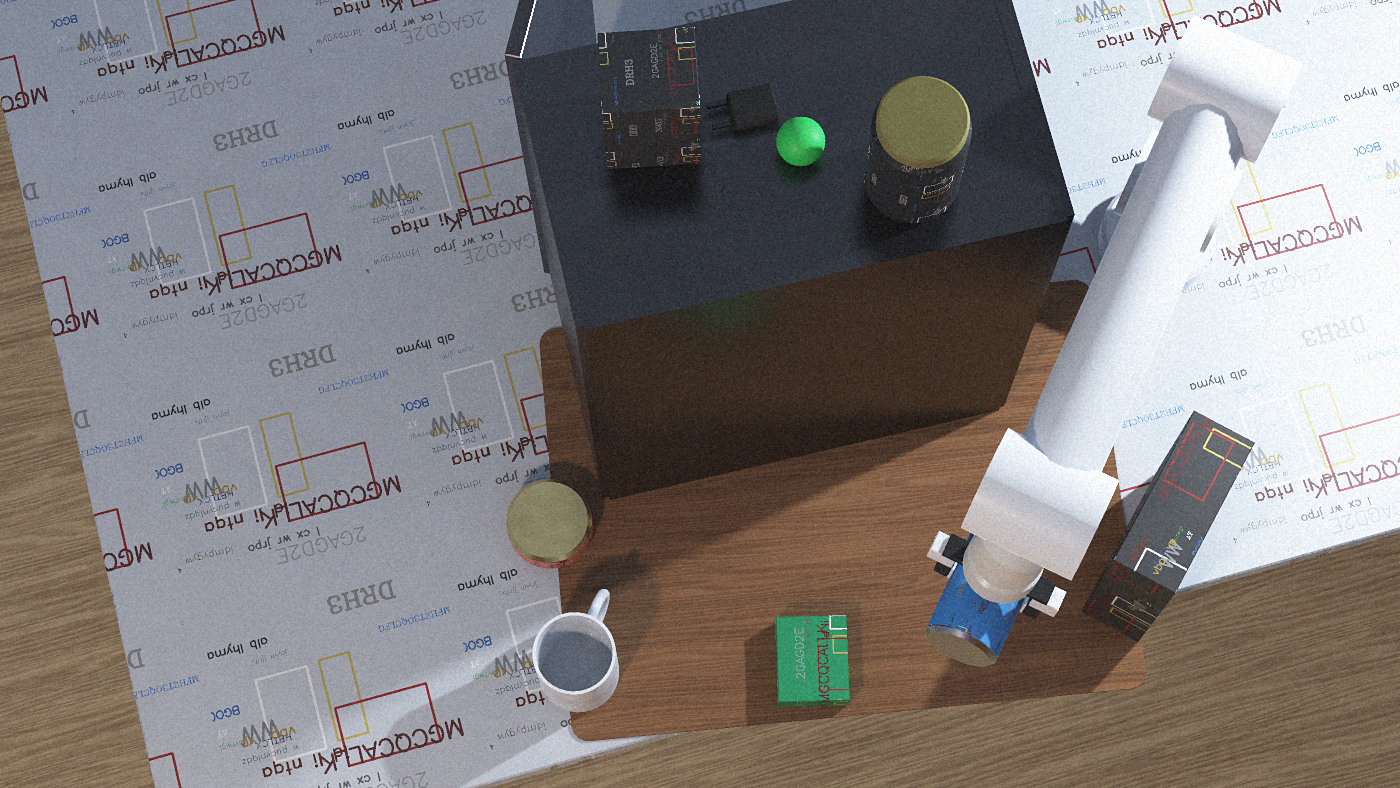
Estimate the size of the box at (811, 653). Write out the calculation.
Physical size: about 8.8 cm
Endpoints: (810, 616), (813, 705)
Size in the image = sqrt((813 - 810)^2 + (705 - 616)^2) = 89 px
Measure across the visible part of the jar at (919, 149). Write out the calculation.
Physical size: about 7.5 cm
Endpoints: (869, 141), (965, 157)
Size in the image = sqrt((965 - 869)^2 + (157 - 141)^2) = 97 px
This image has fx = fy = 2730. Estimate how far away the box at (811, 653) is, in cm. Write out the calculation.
Distance = focal length * physical size / size in the image = 2730 * 8.8 / 89 = 269.9 cm
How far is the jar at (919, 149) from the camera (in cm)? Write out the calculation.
Distance = focal length * physical size / size in the image = 2730 * 7.5 / 97 = 211.1 cm
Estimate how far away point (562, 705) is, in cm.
265.2
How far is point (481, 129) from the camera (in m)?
2.85
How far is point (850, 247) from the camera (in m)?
2.22
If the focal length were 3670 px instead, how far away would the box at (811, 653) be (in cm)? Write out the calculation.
Distance = focal length * physical size / size in the image = 3670 * 8.8 / 89 = 362.9 cm
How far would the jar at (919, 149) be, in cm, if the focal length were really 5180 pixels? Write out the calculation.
Distance = focal length * physical size / size in the image = 5180 * 7.5 / 97 = 400.5 cm
